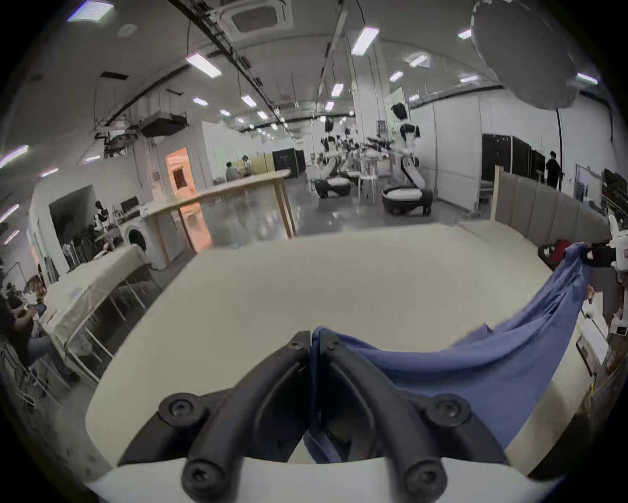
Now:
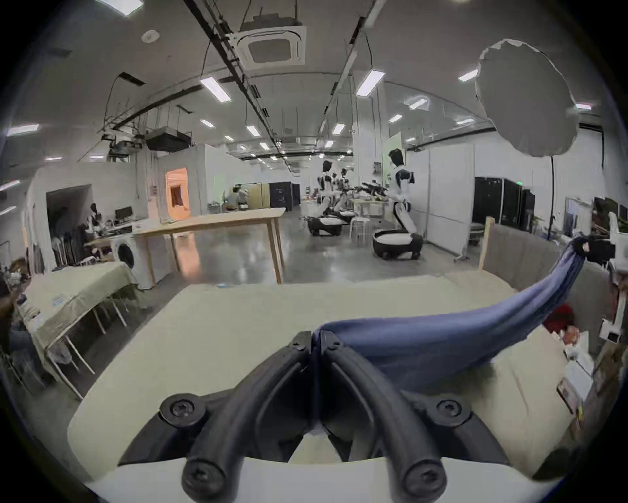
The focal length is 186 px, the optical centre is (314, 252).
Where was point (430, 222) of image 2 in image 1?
[439, 179]
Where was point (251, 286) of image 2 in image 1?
[262, 244]
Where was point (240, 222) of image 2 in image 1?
[247, 188]
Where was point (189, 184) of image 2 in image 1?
[190, 164]
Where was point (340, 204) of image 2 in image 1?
[347, 165]
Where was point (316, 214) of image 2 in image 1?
[322, 176]
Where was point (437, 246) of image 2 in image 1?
[448, 203]
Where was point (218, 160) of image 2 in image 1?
[217, 136]
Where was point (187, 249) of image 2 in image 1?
[198, 229]
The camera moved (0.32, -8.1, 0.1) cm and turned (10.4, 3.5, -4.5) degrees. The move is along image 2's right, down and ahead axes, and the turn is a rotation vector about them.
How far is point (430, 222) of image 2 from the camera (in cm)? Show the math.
Same point in image 1: (439, 179)
Lens distortion: too large to triangulate
Estimated depth: about 296.1 cm
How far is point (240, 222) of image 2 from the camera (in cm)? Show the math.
Same point in image 1: (247, 188)
Lens distortion: small
With the camera's turn undone = (247, 188) rotated by (-10.4, -3.5, 4.5) degrees = (241, 218)
Disparity in y = 218 - 222 = -4 px, too small to triangulate
Estimated depth: about 155.5 cm
